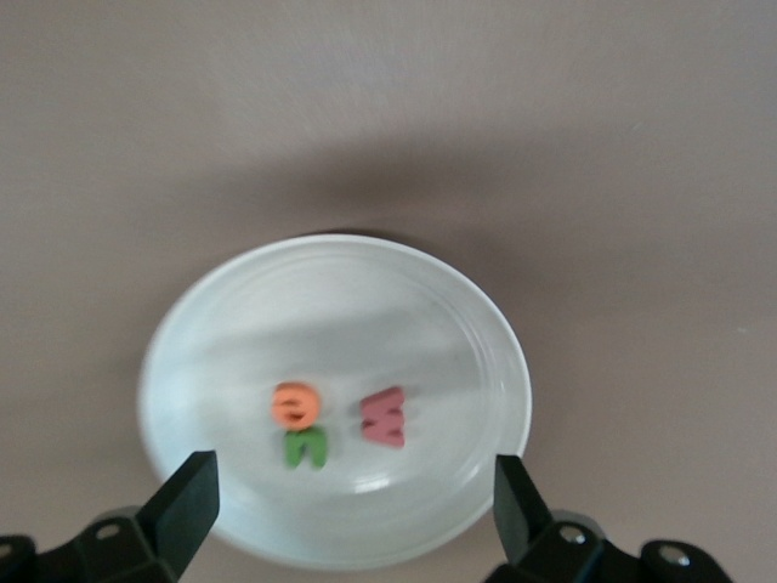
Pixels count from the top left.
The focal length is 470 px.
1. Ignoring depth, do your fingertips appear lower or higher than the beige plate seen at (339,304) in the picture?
lower
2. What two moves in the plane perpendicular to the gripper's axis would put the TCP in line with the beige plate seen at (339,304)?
left: 1.5 cm; up: 4.5 cm
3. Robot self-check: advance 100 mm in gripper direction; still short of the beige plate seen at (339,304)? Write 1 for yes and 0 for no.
0
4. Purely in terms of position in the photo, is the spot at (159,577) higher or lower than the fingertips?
lower
